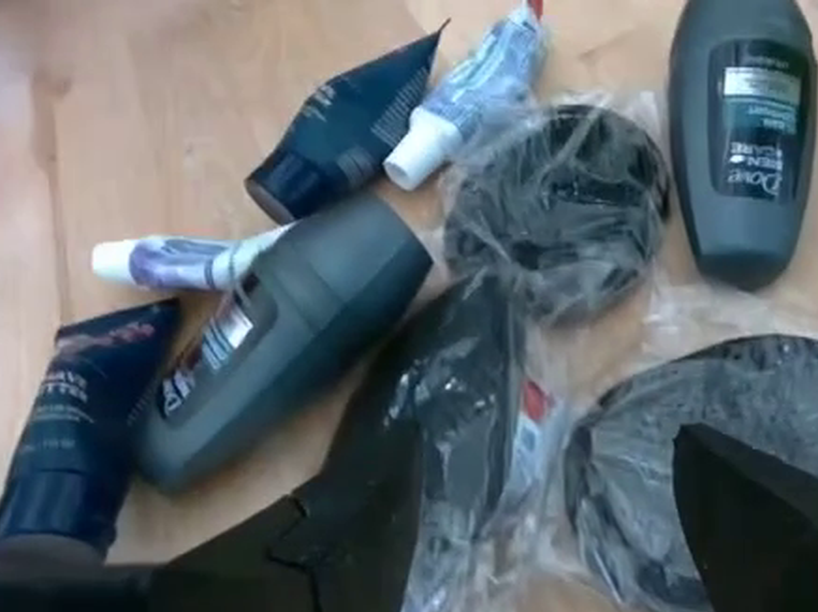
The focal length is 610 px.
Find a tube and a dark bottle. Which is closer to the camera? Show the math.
Tube: at (53, 526), depth ≈ 15.6 cm
Dark bottle: at (742, 58), depth ≈ 18.7 cm
Depths: 15.6 < 18.7
Closer: tube
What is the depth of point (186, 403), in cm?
17.6
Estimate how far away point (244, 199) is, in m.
0.256
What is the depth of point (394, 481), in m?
0.084
